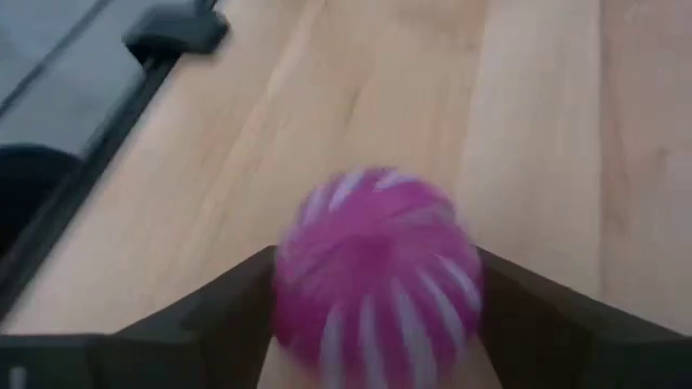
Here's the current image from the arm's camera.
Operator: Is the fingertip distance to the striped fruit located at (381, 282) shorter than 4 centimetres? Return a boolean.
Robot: True
